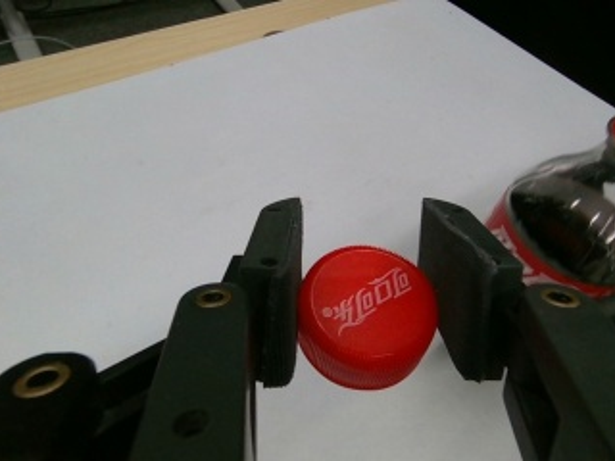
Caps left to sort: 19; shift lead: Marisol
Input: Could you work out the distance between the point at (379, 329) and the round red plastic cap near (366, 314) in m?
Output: 0.004 m
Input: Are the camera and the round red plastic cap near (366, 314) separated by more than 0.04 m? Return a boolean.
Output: true
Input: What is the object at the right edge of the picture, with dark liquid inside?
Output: It is a cola bottle with a red label.
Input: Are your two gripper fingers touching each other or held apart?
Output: Your gripper fingers are held apart.
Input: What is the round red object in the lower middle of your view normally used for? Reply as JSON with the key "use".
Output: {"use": "closing a bottle"}
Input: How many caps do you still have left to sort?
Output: I have 19 caps left to sort.
